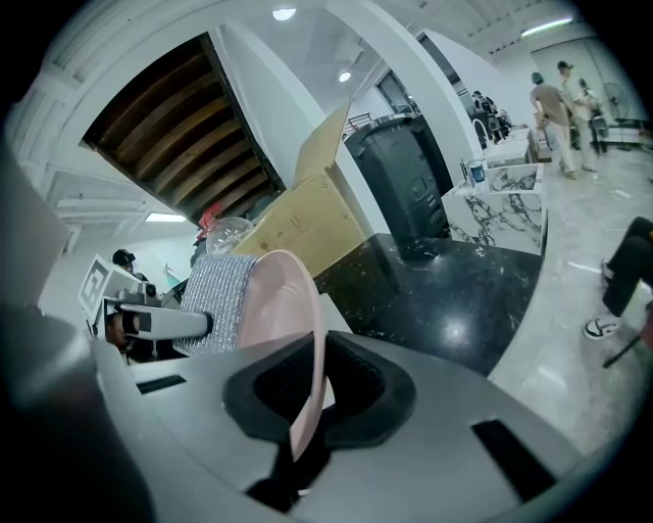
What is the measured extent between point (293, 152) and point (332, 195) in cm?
92.8

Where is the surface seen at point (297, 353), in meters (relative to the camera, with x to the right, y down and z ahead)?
(-0.017, 0.055, 0.079)

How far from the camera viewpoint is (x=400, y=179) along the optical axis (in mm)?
835

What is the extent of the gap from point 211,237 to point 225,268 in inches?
22.02

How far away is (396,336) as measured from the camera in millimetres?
196

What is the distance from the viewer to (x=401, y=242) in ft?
1.346

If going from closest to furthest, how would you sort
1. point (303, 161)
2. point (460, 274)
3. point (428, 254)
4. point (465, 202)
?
point (460, 274) → point (428, 254) → point (465, 202) → point (303, 161)

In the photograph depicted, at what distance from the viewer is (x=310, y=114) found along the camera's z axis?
598mm

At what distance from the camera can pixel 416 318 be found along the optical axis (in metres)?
0.200

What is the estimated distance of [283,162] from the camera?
60.91 inches

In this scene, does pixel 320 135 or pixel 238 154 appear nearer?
pixel 320 135

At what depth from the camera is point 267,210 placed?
34.49 inches

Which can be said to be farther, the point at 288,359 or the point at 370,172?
the point at 370,172

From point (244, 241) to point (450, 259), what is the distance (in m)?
0.523

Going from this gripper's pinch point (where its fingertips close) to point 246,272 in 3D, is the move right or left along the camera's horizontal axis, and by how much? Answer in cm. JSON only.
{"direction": "left", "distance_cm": 8.6}

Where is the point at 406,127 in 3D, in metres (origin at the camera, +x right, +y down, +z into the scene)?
(0.546, -0.904, 0.807)

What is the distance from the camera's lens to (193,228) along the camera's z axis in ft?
9.424

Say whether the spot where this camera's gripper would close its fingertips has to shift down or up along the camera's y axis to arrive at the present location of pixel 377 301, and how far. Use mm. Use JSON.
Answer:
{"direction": "down", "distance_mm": 32}

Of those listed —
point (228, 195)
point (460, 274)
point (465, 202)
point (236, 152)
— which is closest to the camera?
point (460, 274)

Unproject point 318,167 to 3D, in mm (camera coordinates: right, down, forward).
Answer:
(-32, -328, 510)

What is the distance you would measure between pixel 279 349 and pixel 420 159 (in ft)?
4.205

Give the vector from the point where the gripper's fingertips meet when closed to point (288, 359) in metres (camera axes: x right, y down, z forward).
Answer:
(-0.014, 0.000, -0.035)

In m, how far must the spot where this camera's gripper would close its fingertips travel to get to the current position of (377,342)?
0.043

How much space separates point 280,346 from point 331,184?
472mm

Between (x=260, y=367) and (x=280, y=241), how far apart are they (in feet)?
1.416

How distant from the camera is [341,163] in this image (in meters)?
0.666

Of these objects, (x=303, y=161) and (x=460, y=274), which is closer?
(x=460, y=274)
